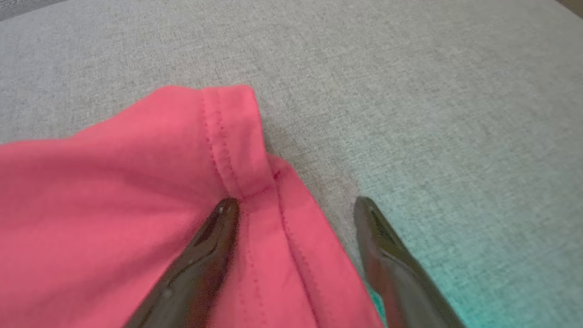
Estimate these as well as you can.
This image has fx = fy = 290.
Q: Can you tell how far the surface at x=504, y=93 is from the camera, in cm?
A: Depth: 13.1 centimetres.
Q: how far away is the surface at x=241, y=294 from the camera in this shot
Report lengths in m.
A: Its depth is about 0.082 metres.
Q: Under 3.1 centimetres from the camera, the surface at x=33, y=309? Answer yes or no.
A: No.
